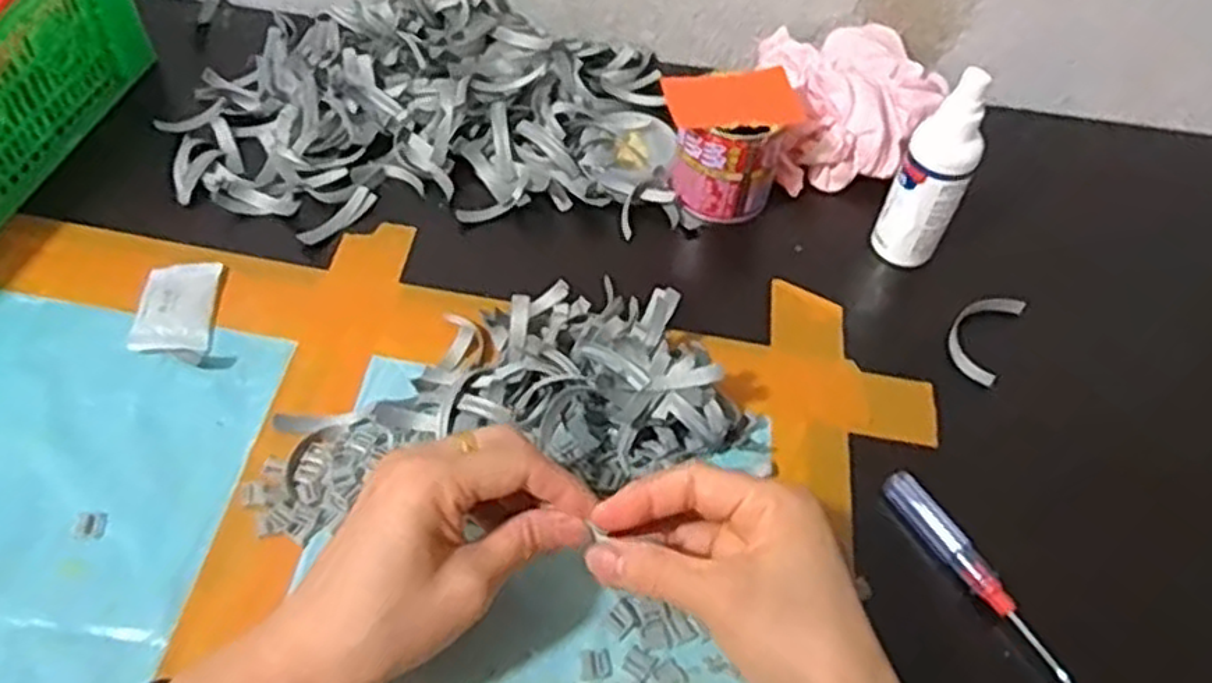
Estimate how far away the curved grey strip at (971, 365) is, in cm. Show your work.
Opposite edges: (1014, 298), (979, 385)
Actual size ~ 5.6 cm
Size in pixels = sqrt((1014 - 979)**2 + (385 - 298)**2) = 94 px
Focal length ~ 890 px
Depth = focal length * actual size / size in pixels = 890 * 5.6 / 94 = 53.0 cm
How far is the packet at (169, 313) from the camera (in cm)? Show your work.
Opposite edges: (209, 262), (192, 364)
Actual size ~ 5.8 cm
Size in pixels = sqrt((209 - 192)**2 + (364 - 262)**2) = 103 px
Depth = focal length * actual size / size in pixels = 890 * 5.8 / 103 = 50.1 cm
